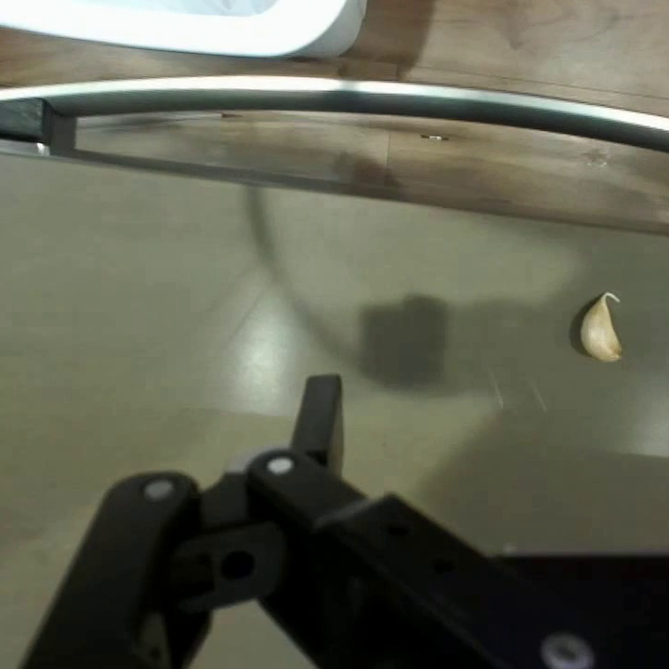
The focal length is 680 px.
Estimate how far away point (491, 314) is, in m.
0.267
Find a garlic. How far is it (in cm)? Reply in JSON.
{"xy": [598, 337], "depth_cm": 26.7}
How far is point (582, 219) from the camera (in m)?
0.260
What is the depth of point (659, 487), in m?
0.292
